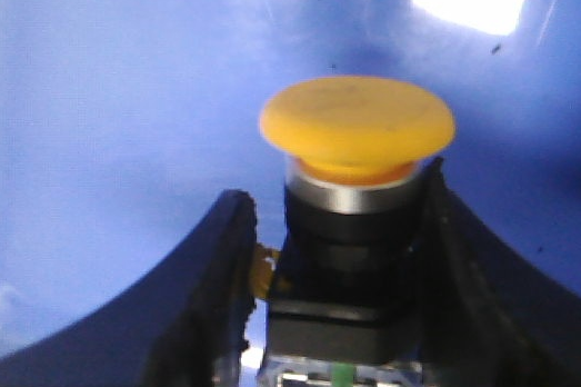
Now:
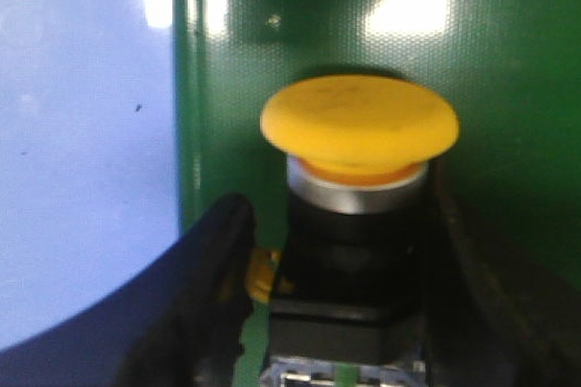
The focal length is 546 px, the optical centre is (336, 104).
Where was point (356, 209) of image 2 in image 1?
moved
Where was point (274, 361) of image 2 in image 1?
moved
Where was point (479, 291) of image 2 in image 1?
on the gripper
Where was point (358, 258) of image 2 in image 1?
moved
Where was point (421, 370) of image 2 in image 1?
moved
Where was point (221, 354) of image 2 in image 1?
on the gripper
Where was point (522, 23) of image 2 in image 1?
out of view
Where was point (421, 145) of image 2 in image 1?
moved
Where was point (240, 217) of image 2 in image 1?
on the gripper
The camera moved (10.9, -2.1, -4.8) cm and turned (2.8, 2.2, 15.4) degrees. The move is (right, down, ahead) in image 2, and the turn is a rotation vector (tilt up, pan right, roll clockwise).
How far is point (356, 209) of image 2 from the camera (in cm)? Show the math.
Match in image 1: it moved, so can't triangulate
Depth by eye ~ 10.4 cm
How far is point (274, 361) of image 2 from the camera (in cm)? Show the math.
Match in image 1: it moved, so can't triangulate
Depth by eye ~ 10.7 cm
